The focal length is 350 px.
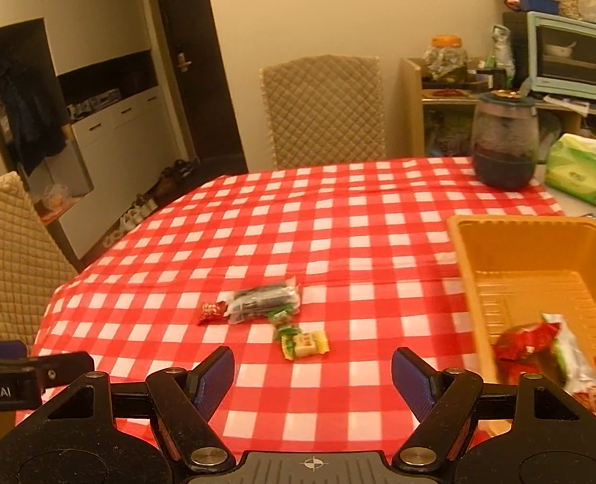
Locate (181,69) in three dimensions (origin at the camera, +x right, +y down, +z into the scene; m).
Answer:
(-1.091, -1.618, 2.922)

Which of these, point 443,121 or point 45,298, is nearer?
point 45,298

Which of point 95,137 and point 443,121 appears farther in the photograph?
point 95,137

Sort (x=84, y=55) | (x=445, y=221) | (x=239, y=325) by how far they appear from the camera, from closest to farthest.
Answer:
(x=239, y=325), (x=445, y=221), (x=84, y=55)

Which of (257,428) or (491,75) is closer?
(257,428)

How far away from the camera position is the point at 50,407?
0.203 feet

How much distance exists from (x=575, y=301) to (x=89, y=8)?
301.9 centimetres

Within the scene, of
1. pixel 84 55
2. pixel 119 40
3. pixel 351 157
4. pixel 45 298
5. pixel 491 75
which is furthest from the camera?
pixel 119 40

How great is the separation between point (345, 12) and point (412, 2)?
26.9 cm

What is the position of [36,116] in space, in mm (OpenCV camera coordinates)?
(-1644, -817, 1694)

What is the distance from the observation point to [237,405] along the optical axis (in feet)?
0.99

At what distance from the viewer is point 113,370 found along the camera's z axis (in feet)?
1.19

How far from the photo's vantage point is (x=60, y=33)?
1.66 m

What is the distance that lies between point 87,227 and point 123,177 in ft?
1.72

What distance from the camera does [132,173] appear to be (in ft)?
8.39

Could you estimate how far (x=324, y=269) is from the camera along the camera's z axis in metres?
0.45

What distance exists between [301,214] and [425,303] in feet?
0.90

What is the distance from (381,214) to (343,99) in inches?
31.54

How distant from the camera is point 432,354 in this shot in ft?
1.02

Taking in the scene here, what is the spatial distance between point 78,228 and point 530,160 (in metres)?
2.37

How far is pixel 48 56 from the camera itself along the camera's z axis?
5.295 feet

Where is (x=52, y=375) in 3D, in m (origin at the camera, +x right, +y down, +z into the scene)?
(-0.139, 0.071, 0.154)

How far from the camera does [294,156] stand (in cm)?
131.1
